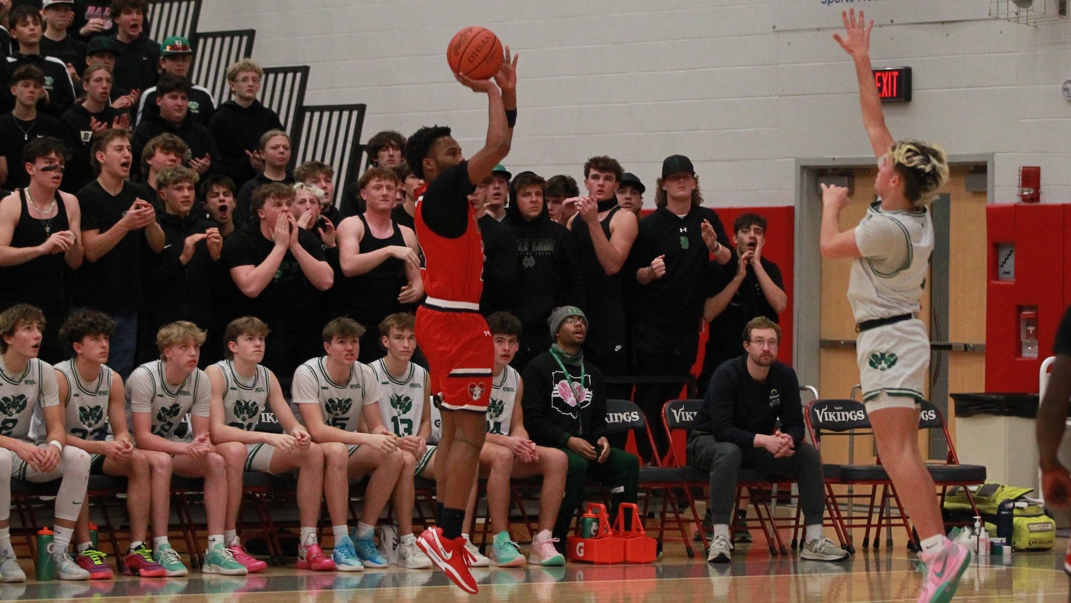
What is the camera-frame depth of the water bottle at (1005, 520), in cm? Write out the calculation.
Edges: (1010, 499), (1008, 540)
Actual size parallel to the image plane: about 26.4 cm
Size in pixels = sqrt((1010 - 1008)^2 + (540 - 499)^2) = 41 px
Focal length: about 2870 px
Depth = focal length * actual size / size in pixels = 2870 * 26.4 / 41 = 1848.0 cm
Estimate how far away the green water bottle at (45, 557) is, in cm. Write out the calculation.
Edges: (44, 526), (44, 580)
Actual size parallel to the image plane: about 28.9 cm
Size in pixels = 580 - 526 = 54 px
Depth = focal length * actual size / size in pixels = 2870 * 28.9 / 54 = 1536.0 cm
